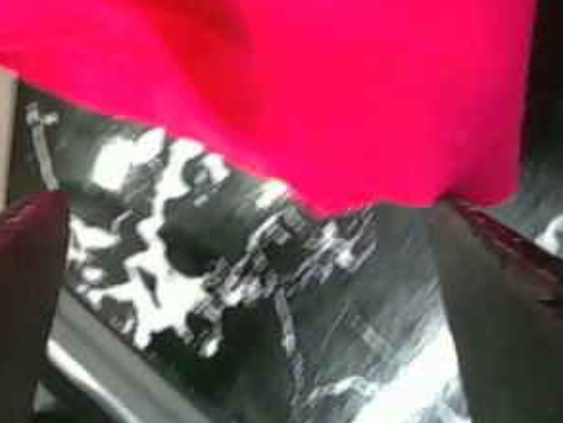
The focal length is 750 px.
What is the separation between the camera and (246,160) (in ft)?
0.595

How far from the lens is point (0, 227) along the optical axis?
0.123 metres

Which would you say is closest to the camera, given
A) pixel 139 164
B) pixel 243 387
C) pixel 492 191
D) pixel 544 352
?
pixel 544 352

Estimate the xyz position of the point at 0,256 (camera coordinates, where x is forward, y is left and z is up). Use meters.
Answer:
(0.115, 0.043, -0.007)

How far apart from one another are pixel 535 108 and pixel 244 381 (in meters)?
0.137

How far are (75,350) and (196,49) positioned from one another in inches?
6.62

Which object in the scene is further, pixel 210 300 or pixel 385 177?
pixel 210 300

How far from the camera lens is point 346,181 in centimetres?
16.1

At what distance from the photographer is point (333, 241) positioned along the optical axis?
0.629ft

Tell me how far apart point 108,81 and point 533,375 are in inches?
5.24

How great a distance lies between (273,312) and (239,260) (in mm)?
18

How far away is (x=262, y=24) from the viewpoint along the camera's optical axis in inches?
6.32

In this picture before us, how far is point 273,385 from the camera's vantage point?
0.237m

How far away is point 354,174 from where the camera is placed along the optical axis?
15.9cm

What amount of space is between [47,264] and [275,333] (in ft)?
0.323

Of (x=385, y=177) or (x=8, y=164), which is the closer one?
(x=385, y=177)

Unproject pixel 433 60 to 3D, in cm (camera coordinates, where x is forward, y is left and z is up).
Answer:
(13.9, -2.8, 2.8)

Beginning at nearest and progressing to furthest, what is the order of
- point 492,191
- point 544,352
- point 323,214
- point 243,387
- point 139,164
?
point 544,352
point 492,191
point 323,214
point 139,164
point 243,387

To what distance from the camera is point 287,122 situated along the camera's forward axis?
0.163 m

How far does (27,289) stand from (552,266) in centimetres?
8.4

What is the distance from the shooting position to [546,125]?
0.478 ft

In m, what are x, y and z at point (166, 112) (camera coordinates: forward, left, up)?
(0.193, 0.030, 0.026)
